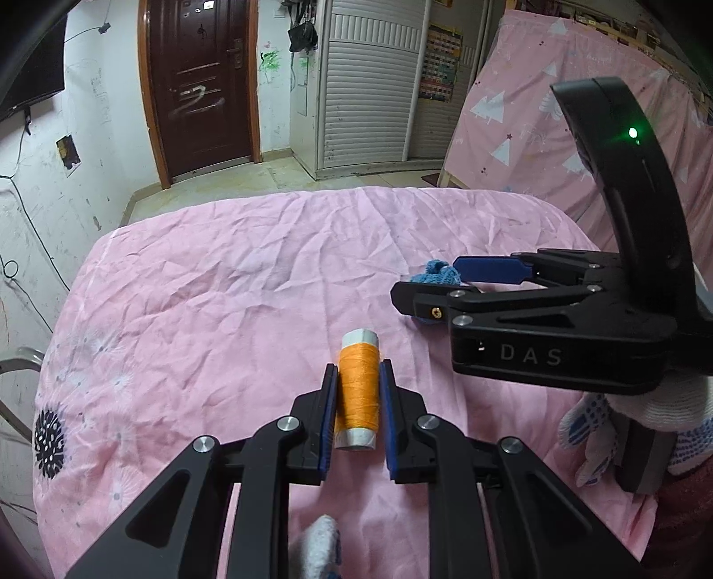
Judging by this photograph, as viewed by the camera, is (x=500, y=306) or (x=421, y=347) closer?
(x=500, y=306)

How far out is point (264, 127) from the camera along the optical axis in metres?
1.929

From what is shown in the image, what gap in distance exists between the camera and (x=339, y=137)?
1.699 metres

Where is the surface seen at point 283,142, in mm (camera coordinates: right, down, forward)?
(-639, -1304, 2112)

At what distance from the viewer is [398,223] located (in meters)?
0.231

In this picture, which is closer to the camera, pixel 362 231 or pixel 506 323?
pixel 506 323

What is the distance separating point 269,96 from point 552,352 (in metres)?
2.420

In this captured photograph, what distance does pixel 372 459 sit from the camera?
0.341 ft

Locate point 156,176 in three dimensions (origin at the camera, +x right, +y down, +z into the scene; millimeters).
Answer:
(-1671, -980, 1710)

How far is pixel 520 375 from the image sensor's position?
7.4 centimetres

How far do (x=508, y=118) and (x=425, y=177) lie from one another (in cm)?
102.7

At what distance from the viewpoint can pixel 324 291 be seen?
17.3 cm

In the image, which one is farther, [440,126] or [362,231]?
[440,126]

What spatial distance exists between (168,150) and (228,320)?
7.836 ft

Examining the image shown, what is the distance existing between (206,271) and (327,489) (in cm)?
15.8

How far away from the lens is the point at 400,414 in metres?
0.081

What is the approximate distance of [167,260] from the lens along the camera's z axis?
0.581 feet

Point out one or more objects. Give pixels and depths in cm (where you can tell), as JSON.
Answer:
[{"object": "spool", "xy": [358, 390], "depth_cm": 10.9}, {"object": "white dotted glove", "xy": [597, 428]}, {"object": "pink creased sheet", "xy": [213, 285], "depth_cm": 16.6}]
